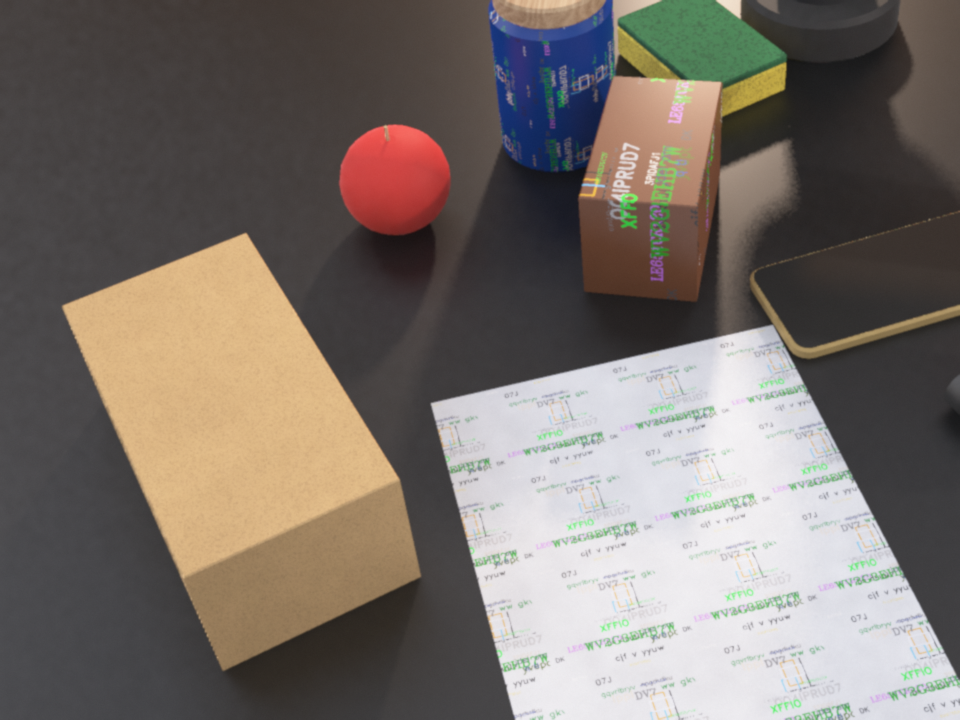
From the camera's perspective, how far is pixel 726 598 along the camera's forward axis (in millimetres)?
731

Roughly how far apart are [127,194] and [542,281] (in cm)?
31.1

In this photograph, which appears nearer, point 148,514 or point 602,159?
point 148,514

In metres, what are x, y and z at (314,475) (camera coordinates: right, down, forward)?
(-0.081, 0.057, 0.706)

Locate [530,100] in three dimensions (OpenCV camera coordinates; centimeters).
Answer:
(3.3, -16.8, 93.1)

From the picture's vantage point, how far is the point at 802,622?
28.24 inches

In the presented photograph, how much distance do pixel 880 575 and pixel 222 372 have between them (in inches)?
14.05

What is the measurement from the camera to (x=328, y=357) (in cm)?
87.8

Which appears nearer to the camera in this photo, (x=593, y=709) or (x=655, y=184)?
(x=593, y=709)

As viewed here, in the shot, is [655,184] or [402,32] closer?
[655,184]

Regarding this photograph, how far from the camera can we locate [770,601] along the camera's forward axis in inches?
28.64

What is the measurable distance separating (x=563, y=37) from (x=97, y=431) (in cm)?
37.3

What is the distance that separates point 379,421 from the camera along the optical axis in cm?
83.8

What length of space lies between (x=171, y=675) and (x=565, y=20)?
454mm

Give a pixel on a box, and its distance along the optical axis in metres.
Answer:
[651, 188], 0.839 metres

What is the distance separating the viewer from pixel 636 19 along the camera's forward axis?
1.041 m

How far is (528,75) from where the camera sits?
0.917 metres

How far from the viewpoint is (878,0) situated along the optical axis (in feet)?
3.344
